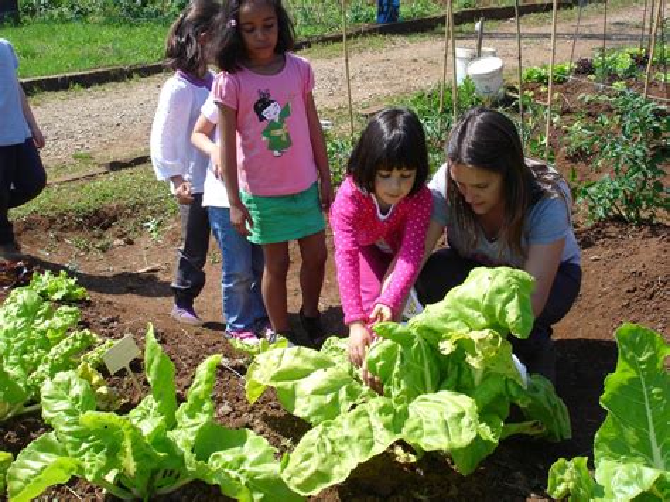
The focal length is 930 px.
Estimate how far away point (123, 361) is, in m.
3.13
